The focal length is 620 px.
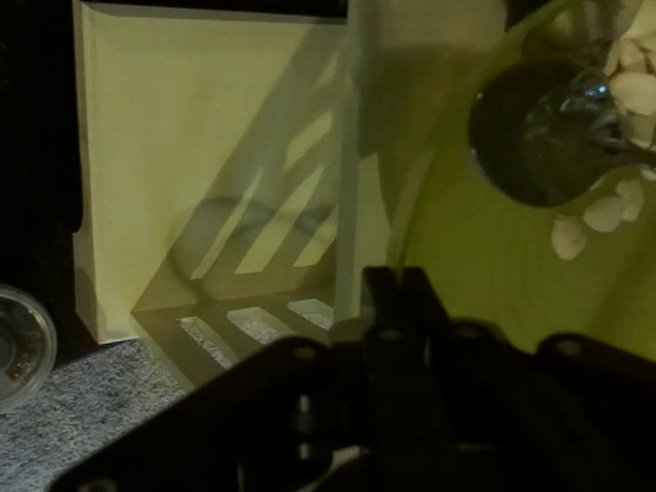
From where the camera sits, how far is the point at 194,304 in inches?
21.43

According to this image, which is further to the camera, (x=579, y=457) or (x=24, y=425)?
(x=24, y=425)

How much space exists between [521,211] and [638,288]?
0.069 metres

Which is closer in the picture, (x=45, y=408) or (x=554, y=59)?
(x=554, y=59)

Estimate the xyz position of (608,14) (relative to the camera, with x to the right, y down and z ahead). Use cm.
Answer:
(8.4, -7.0, 19.2)

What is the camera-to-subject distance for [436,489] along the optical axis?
78 millimetres

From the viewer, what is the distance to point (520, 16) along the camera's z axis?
23.6 cm

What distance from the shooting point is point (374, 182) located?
22.3 centimetres

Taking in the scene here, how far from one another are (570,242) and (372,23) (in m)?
0.102

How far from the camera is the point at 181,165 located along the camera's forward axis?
1.683 feet

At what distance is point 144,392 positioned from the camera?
1086mm

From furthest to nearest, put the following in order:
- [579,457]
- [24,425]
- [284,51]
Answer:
1. [24,425]
2. [284,51]
3. [579,457]

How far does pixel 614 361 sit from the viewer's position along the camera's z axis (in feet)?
0.392

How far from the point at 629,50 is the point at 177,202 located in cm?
39.2

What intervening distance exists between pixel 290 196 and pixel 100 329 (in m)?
0.208

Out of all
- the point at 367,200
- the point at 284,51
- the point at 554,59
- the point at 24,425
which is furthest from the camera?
the point at 24,425

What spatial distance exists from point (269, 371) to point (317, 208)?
0.492 metres

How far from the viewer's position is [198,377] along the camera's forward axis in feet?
1.316

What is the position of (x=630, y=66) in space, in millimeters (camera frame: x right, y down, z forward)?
(93, -56, 197)

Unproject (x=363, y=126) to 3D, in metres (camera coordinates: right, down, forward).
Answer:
(0.012, -0.042, 0.216)

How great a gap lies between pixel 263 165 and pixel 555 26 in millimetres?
392

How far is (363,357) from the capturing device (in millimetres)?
122

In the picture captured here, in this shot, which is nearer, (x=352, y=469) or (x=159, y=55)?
(x=352, y=469)
